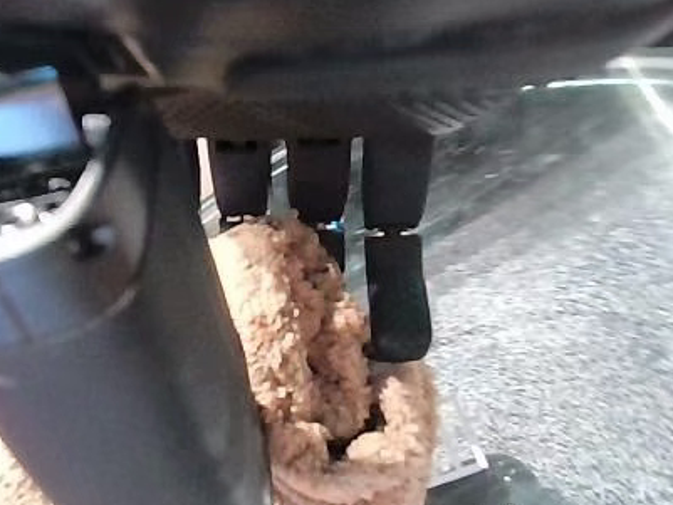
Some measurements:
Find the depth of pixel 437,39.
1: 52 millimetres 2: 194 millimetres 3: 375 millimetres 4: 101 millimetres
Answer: 1
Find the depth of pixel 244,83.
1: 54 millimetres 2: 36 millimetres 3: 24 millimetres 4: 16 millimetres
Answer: 1
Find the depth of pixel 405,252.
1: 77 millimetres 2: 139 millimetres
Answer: 2
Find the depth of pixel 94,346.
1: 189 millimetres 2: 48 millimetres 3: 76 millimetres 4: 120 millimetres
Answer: 2
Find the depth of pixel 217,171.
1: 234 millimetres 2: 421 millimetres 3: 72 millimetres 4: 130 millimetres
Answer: 4
